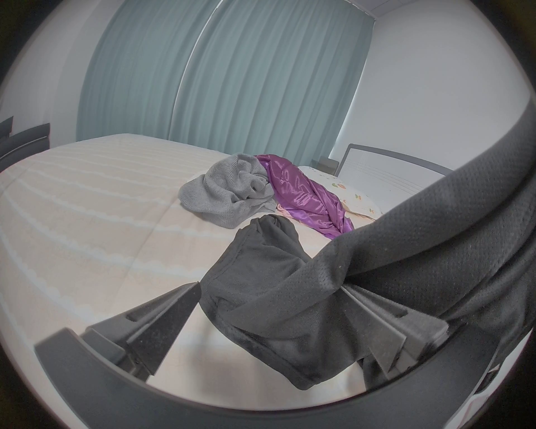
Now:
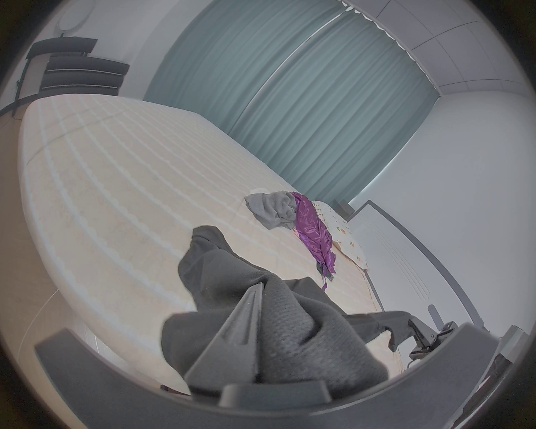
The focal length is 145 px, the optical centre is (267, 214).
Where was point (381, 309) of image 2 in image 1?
hidden
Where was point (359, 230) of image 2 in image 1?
[355, 179]
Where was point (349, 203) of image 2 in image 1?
[329, 156]
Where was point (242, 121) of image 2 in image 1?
[178, 119]
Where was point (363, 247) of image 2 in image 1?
[368, 196]
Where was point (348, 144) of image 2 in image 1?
[302, 94]
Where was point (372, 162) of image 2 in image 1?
[335, 104]
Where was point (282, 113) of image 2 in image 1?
[216, 91]
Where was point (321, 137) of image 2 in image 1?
[270, 98]
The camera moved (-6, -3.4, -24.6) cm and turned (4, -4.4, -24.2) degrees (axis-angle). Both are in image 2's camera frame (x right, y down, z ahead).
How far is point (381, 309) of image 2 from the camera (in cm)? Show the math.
Same point in image 1: hidden, so can't triangulate
Estimated depth ~ 62.1 cm
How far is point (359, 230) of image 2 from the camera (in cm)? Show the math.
Same point in image 1: (355, 179)
Lens distortion: too large to triangulate
Estimated depth ~ 121.4 cm
